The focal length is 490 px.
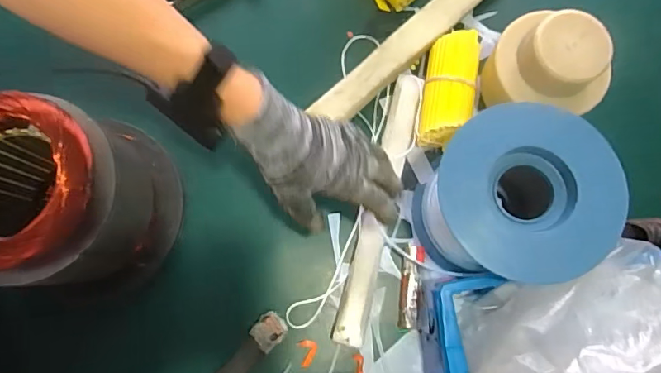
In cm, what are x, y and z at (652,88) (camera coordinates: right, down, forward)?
(37.1, -11.4, 57.2)

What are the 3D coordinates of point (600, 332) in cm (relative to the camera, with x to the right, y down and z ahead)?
(22.3, 12.0, 41.2)

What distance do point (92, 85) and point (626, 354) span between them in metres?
0.600

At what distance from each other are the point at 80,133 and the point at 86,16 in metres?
0.120

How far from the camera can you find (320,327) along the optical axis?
51.4 cm

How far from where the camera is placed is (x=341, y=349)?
519mm

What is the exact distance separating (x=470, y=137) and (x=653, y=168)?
27.5cm

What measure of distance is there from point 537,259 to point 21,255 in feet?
1.293

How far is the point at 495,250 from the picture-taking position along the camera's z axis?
0.407m

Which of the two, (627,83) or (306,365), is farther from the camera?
(627,83)

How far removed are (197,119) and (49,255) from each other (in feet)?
0.526

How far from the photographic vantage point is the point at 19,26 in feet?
1.780

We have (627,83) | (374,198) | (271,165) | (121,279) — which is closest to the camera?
(271,165)

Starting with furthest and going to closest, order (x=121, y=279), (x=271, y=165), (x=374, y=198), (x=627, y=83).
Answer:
(x=627, y=83) → (x=121, y=279) → (x=374, y=198) → (x=271, y=165)

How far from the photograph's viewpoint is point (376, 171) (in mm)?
422

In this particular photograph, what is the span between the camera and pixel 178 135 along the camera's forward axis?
0.554 metres

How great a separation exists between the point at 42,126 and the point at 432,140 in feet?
1.229

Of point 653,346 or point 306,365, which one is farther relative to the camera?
point 306,365

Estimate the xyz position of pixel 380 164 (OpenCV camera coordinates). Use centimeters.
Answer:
(4.4, -1.9, 43.0)

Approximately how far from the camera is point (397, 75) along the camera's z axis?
1.807 feet

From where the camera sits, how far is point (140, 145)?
53.1cm

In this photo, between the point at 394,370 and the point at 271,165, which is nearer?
the point at 271,165

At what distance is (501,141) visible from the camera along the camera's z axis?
422 millimetres
